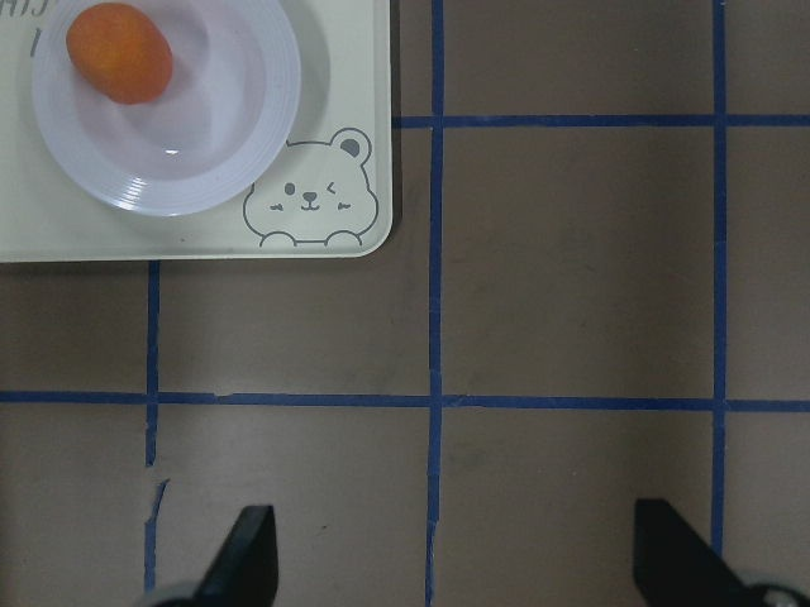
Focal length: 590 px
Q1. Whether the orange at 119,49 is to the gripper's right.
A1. No

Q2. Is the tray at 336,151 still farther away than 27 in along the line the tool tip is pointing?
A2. No

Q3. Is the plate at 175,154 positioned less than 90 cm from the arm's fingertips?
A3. Yes

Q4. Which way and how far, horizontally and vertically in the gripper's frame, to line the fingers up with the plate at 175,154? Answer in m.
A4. Left: 0.212 m and up: 0.146 m

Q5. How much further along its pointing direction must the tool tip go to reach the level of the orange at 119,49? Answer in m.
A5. 0.300 m

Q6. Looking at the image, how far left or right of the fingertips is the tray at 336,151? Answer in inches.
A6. Left: 2.9 in

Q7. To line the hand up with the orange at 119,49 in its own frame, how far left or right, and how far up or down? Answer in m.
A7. Left: 0.227 m and up: 0.215 m

